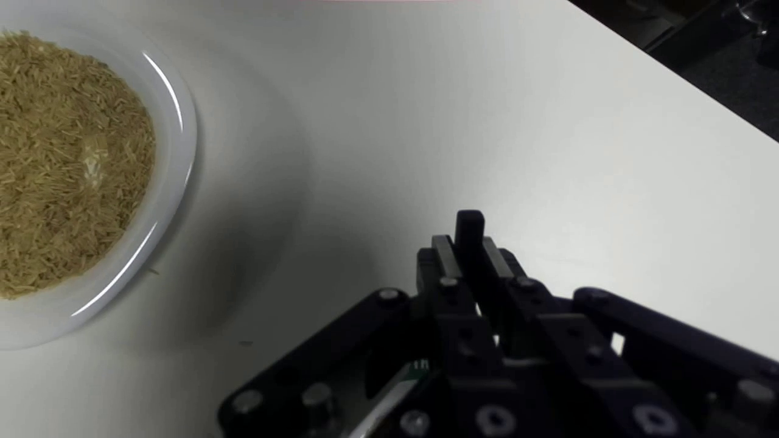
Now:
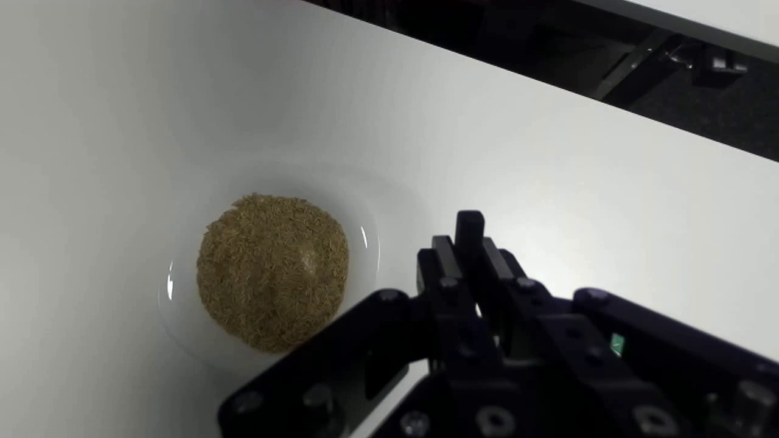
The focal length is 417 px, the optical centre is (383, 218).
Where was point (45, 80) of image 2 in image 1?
out of view
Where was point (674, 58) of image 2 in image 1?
[746, 15]
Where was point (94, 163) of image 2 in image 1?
out of view
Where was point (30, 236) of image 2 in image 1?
out of view
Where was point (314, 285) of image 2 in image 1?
[88, 205]
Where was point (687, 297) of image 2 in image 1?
hidden
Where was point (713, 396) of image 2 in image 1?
on the gripper
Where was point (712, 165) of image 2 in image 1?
[760, 175]
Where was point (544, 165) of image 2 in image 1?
[506, 109]
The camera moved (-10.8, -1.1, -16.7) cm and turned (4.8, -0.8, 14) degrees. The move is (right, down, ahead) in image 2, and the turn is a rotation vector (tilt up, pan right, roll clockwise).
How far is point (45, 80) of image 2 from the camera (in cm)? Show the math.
In image 1: out of view, so can't triangulate
Depth ≈ 49.0 cm
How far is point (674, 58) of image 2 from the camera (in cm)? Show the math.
In image 1: (746, 15)
Lens distortion: small
Corrected for the turn = (746, 15) rotated by (-4.8, 0.8, -14) degrees = (686, -24)
Disparity in y = -24 − 58 = -82 px
Pixels from centre = -24 − 218 = -242 px
Depth = (focal length × move down − pixels from centre × move ahead) / disparity = (417 × (-1.1) − (-242) × (-16.7)) / (-82) = (-458.7 − 4041.4) / (-82) = -4500.1 / (-82) = 54.9 cm
